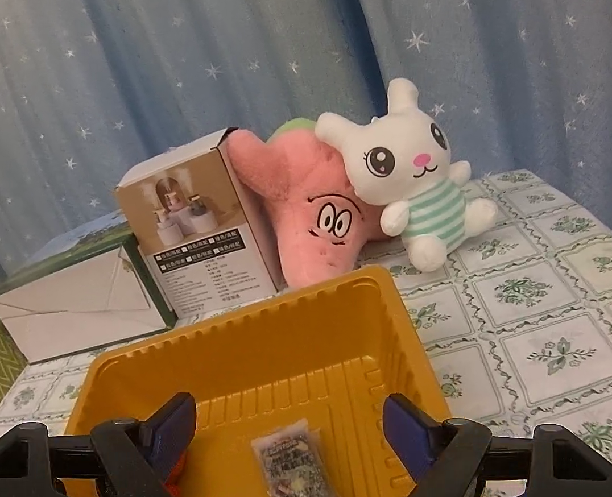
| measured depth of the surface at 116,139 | 772 millimetres |
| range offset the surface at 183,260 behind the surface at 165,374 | 132 millimetres |
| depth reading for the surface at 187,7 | 619 millimetres |
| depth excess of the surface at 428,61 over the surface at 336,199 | 86 millimetres |
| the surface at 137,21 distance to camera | 641 millimetres |
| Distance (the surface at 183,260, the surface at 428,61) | 419 millimetres |
